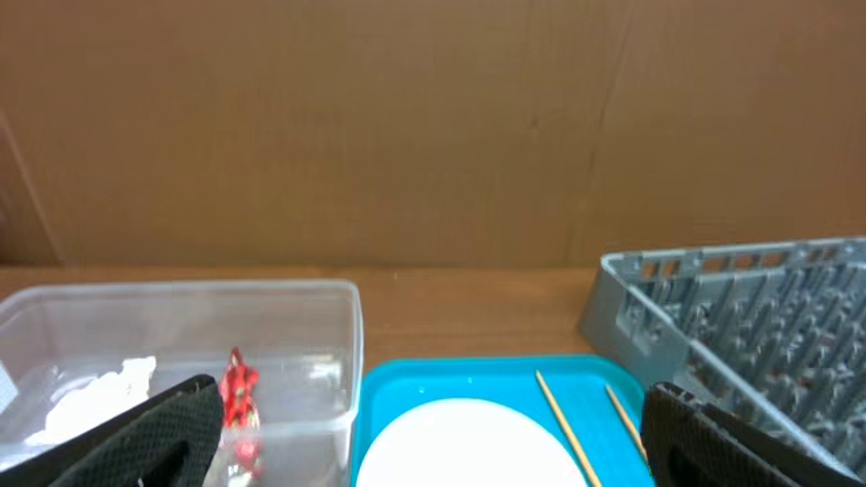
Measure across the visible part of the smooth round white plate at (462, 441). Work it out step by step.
Actual size ~ 16.6 cm
Edge pixels: (372, 443), (559, 443)
Size in pixels = 559 - 372 = 187 px
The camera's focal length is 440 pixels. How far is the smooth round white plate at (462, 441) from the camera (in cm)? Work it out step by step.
Distance from the camera = focal length * actual size / size in pixels = 440 * 16.6 / 187 = 39.1 cm
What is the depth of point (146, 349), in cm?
45.8
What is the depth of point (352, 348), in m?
0.389
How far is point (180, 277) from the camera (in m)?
0.634
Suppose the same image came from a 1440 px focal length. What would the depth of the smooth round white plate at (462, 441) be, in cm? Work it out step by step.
Distance from the camera = focal length * actual size / size in pixels = 1440 * 16.6 / 187 = 127.8 cm
